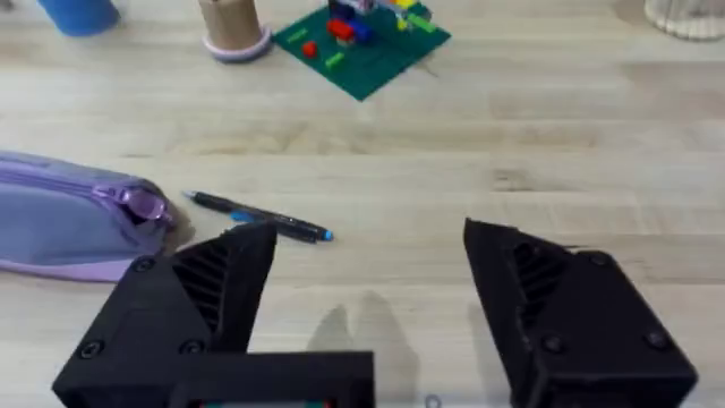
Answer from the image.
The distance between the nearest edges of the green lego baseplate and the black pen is 167 millimetres.
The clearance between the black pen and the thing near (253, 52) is 186 millimetres.
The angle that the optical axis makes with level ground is 58°.
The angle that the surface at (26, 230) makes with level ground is 65°.
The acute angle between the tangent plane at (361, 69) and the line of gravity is 87°.
